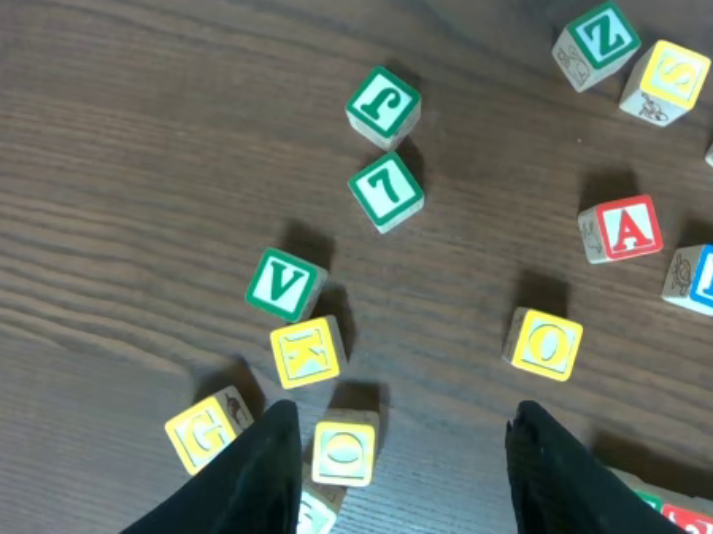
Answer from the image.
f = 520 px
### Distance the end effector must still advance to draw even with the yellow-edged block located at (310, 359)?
Roughly 14 centimetres ahead of the tips.

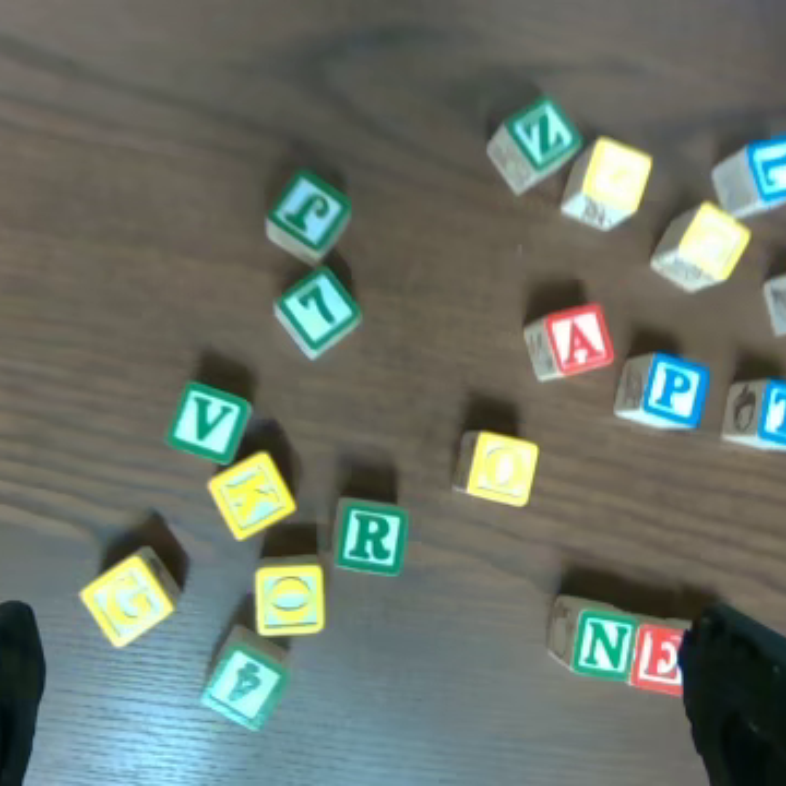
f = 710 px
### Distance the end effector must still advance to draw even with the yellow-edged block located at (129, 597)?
Roughly 17 centimetres ahead of the tips.

